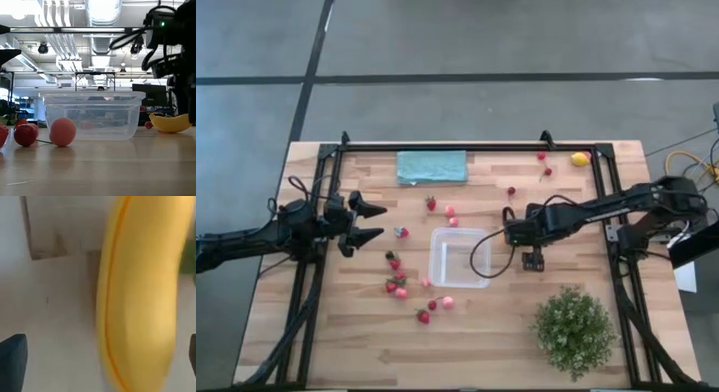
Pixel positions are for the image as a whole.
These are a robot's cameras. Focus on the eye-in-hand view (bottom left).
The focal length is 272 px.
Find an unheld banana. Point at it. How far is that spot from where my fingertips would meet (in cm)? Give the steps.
Where the fingertips would meet: at (117, 347), depth ≈ 10.9 cm
Unheld banana: at (146, 283), depth ≈ 9.7 cm
Ahead = object depth − fingertip depth = 9.7 − 10.9 = -1.2 cm
Right of the fingertips ≈ 0.9 cm
Down from the fingertips ≈ -2.5 cm
Total distance = √(ahead² + right² + down²) = √((-1.2)² + 0.9² + (-2.5)²) = 2.9 cm
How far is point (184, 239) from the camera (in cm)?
9.8
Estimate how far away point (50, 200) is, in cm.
11.9
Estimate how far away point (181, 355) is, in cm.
14.8
